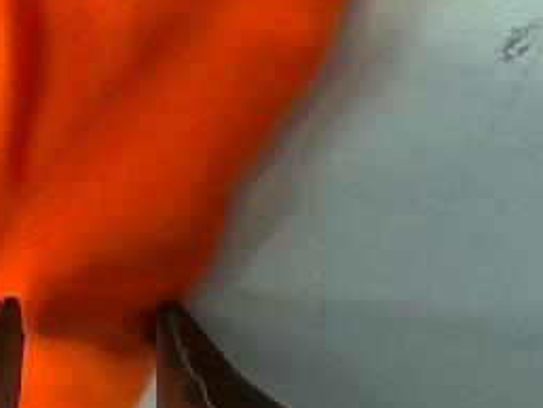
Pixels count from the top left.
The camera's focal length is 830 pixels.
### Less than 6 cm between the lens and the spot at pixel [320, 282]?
Nope.

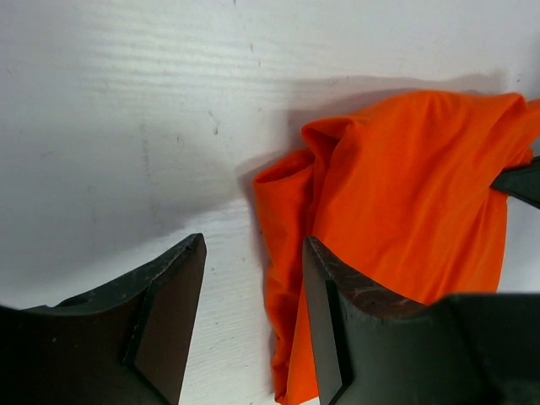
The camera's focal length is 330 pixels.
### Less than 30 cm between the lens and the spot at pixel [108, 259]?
Yep.

